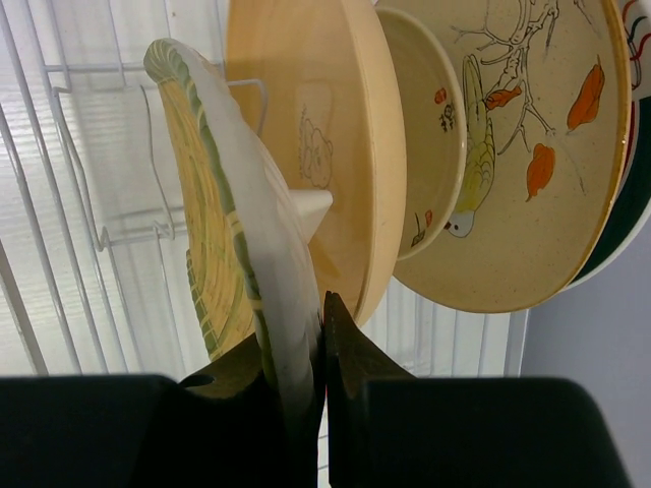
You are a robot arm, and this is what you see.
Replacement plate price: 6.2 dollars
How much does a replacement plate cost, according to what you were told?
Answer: 6.2 dollars
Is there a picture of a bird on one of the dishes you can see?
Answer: Yes, one of the cream dishes has a bird painted on it.
Are the camera and the cream leaf-print plate located at (529, 153) more than 40 cm apart?
Answer: no
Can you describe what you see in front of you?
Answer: I see several plates and dishes standing on edge in a white wire rack. They have different designs, including a yellow and green patterned one and a cream one with a bird, branches and orange leaves. My black gripper is at the bottom of the view.
Are the camera and the yellow-green woven-look plate located at (209, 244) separated by more than 10 cm?
Answer: yes
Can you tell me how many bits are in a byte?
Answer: Eight bits
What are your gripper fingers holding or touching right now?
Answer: The rim of a yellow-green patterned plate
